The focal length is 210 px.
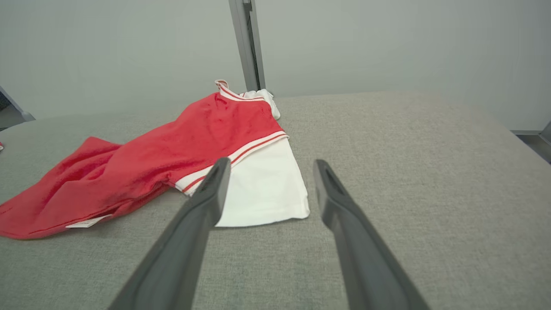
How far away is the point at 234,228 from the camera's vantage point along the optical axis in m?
0.202

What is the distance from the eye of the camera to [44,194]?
0.767ft

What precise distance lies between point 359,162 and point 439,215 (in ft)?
0.306

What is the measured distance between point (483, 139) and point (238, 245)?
0.335 metres

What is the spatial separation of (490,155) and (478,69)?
53.3 centimetres

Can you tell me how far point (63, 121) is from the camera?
449 millimetres

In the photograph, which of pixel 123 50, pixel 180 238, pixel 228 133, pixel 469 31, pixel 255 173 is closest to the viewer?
pixel 180 238

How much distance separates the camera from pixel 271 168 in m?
0.251

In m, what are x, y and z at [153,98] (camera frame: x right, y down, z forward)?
(-0.429, -0.192, 0.742)

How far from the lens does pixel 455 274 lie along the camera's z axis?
16.0cm

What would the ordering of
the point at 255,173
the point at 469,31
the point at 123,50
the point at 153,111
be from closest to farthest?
the point at 255,173 < the point at 153,111 < the point at 469,31 < the point at 123,50

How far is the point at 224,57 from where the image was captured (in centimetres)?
63.1

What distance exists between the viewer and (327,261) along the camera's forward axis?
0.176m

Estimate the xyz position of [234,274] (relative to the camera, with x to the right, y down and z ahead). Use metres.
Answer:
(-0.033, 0.102, 0.175)

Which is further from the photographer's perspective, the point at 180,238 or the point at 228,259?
the point at 228,259

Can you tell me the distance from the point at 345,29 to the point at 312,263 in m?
0.592

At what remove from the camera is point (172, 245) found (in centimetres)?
6.1

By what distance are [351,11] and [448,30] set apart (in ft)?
0.867

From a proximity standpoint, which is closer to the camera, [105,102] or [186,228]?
[186,228]

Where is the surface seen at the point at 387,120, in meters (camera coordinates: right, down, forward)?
(0.168, -0.047, 0.313)

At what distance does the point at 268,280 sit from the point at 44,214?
0.247m

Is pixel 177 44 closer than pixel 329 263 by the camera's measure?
No

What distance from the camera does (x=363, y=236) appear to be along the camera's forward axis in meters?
0.068
